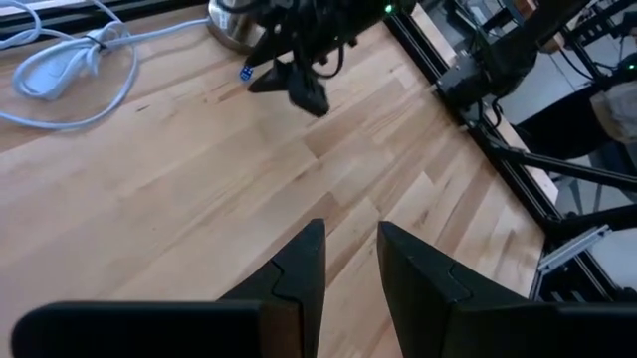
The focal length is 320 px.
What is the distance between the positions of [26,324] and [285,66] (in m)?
0.36

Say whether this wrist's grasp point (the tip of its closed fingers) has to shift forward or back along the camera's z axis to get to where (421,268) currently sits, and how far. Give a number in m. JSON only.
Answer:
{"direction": "back", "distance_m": 0.039}

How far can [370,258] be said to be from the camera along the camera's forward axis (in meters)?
0.45

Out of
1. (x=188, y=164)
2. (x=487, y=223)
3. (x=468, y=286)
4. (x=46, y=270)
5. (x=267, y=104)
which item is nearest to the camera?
(x=468, y=286)

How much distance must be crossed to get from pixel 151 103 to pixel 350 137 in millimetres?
282

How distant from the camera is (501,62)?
58.2 cm

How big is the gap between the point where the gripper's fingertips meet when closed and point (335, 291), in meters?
0.32

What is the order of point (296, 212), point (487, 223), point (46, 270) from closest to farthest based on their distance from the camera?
1. point (46, 270)
2. point (296, 212)
3. point (487, 223)

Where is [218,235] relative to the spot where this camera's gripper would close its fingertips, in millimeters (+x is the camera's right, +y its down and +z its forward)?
(-124, 41, 250)

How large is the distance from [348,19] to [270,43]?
0.12 metres

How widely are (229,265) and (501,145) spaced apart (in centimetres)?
61.2

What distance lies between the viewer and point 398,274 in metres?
0.08

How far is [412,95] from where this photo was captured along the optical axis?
637 mm

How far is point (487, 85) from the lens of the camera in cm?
63.9

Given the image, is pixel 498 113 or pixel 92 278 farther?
pixel 498 113

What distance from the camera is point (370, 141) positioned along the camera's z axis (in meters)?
0.53

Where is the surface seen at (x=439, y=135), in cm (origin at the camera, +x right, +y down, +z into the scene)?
(23.5, -9.1, 63.7)

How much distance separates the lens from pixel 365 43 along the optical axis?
619mm

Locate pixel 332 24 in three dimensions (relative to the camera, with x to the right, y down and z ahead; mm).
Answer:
(13, -165, 337)

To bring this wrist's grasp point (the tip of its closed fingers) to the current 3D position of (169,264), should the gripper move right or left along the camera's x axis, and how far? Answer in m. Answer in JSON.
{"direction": "left", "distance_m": 0.163}

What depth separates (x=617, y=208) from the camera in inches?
24.38

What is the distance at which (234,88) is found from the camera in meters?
0.43

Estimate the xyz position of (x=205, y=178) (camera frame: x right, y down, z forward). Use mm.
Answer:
(-133, -4, 373)

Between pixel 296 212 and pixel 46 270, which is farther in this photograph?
pixel 296 212

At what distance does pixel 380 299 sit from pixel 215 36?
0.43 meters

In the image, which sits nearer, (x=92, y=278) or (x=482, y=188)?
(x=92, y=278)

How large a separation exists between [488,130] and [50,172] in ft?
2.48
